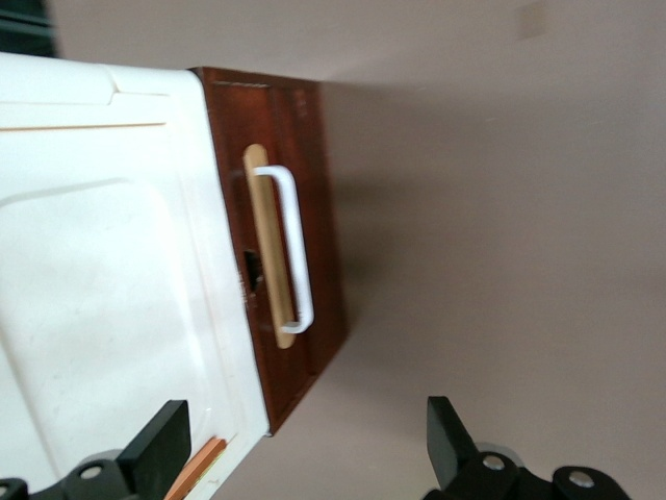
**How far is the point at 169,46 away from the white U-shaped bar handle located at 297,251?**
The vector from the point at 169,46 to the white U-shaped bar handle located at 297,251 has a length of 36.8 centimeters.

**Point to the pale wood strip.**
269,245

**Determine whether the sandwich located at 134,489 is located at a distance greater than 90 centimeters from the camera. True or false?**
This image doesn't seem to have a sandwich in it.

